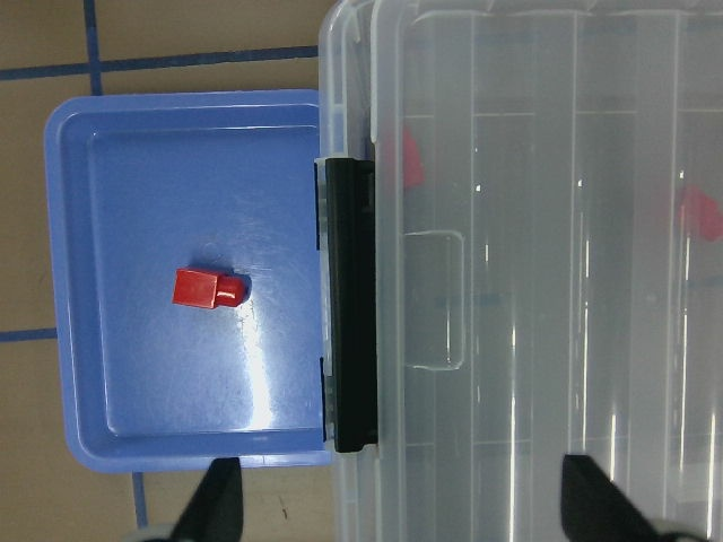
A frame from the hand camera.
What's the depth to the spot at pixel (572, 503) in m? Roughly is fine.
~0.14 meters
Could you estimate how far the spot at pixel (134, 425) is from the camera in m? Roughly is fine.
~0.49 meters
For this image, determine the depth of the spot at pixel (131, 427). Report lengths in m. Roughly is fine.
~0.49 meters
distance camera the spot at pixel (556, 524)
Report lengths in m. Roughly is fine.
~0.37 meters
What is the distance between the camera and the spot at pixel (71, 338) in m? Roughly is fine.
~0.46 meters
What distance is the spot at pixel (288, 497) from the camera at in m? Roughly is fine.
~0.50 meters
